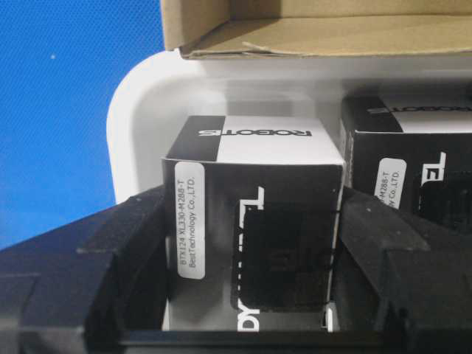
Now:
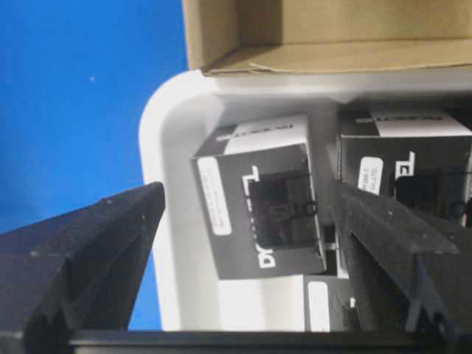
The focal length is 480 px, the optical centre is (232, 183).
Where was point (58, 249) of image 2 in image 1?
on the gripper
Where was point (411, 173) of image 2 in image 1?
[440, 178]
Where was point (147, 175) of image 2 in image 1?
[115, 177]
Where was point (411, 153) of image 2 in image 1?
[442, 153]
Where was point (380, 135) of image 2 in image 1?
[404, 131]
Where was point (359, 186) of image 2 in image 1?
[375, 194]
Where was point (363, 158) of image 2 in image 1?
[382, 160]
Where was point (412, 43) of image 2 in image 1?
[438, 19]
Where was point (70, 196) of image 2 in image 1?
[30, 194]
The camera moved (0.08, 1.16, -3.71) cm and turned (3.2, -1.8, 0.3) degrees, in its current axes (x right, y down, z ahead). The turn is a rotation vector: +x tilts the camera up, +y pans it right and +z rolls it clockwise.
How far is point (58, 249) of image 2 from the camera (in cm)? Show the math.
In image 1: it moves with the camera, so can't triangulate
Estimated depth ≈ 9.3 cm
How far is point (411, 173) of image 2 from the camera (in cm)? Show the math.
In image 1: (440, 178)
Lens distortion: small
Without the rotation = (440, 178) rotated by (-3.2, 1.8, -0.3) degrees = (458, 204)
Parallax in x = 458 − 411 = 47 px
Pixels from centre = 458 − 232 = 226 px
Depth = (focal length × move right − pixels from centre × move ahead) / parallax = (480 × 0.08 − 226 × (-3.71)) / 47 = (38.4 − (-838.46)) / 47 = 876.86 / 47 = 18.7 cm
